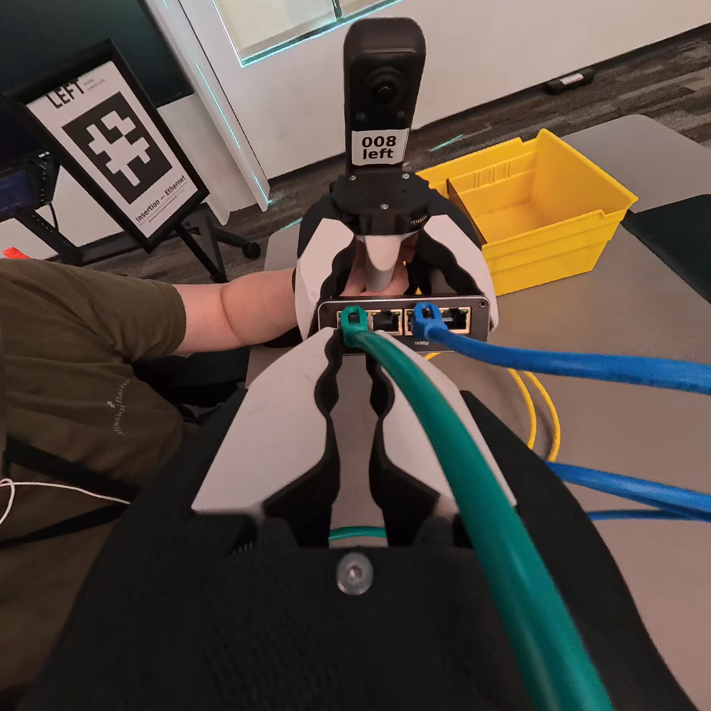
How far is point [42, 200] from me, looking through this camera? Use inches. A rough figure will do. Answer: Around 48 inches.
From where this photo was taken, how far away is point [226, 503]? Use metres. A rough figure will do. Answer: Approximately 0.07 metres.
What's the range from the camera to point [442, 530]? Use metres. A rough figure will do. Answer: Depth: 0.06 metres.
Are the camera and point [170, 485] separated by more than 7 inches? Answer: no
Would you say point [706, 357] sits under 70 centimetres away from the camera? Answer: yes
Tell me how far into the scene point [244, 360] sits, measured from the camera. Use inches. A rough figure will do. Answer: The depth is 25 inches.
